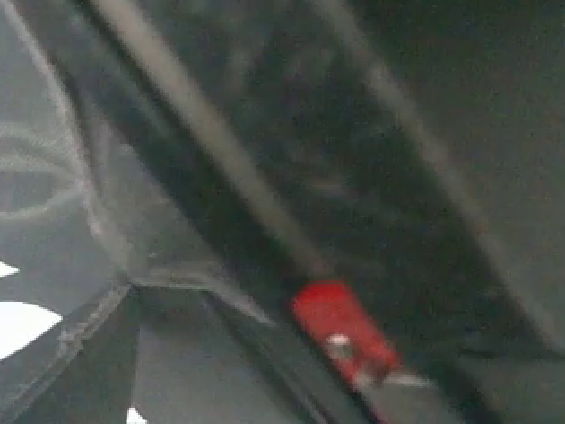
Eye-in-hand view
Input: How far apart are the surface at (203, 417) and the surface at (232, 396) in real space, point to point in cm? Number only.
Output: 1.1
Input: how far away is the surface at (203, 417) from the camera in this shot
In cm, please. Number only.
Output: 23.0
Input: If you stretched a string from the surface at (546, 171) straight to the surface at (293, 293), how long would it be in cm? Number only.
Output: 1.9
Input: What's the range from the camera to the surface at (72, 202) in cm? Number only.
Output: 21.8
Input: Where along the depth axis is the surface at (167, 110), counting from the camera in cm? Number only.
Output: 4.8
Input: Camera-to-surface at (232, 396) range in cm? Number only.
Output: 22.8
